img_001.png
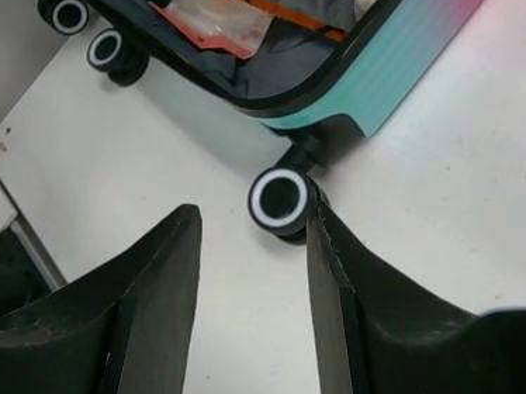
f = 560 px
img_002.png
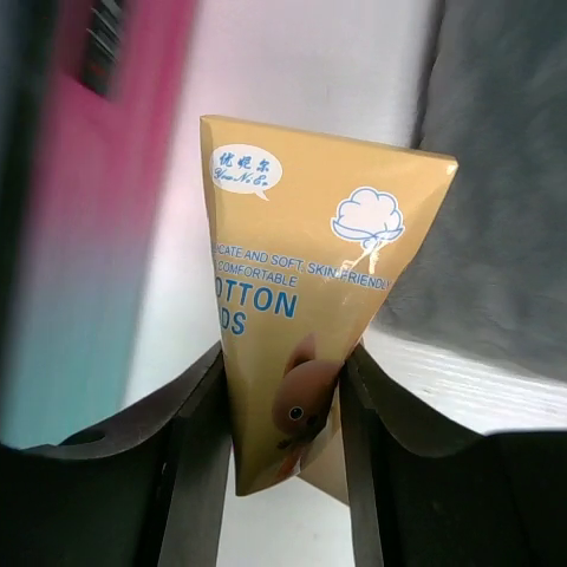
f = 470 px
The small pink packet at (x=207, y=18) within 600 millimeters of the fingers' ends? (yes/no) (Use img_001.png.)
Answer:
Yes
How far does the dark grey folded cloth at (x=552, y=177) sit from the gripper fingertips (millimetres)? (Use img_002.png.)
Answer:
The dark grey folded cloth at (x=552, y=177) is 127 millimeters away.
